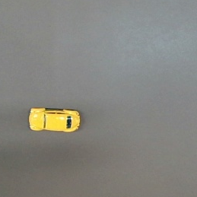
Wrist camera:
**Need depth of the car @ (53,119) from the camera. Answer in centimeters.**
60 centimeters

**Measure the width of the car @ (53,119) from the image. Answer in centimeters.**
5 centimeters

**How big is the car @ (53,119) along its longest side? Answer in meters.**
0.11 meters

